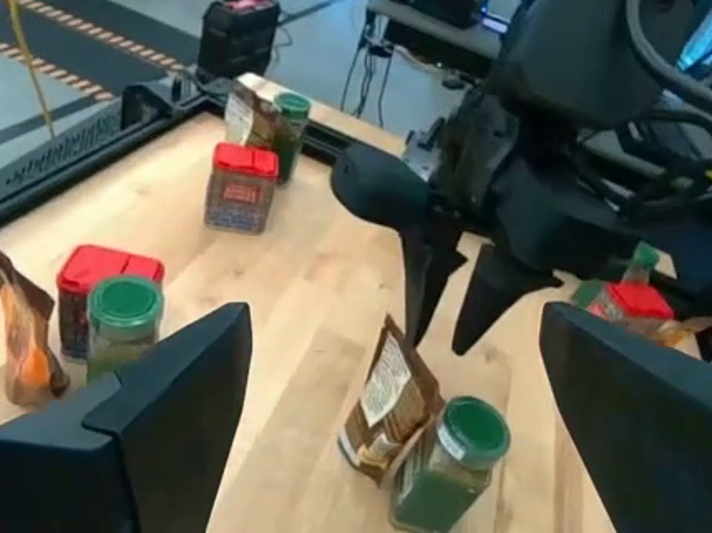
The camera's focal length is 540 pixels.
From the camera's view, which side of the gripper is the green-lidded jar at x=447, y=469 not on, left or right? left
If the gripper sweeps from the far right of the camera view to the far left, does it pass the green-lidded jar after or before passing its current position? before
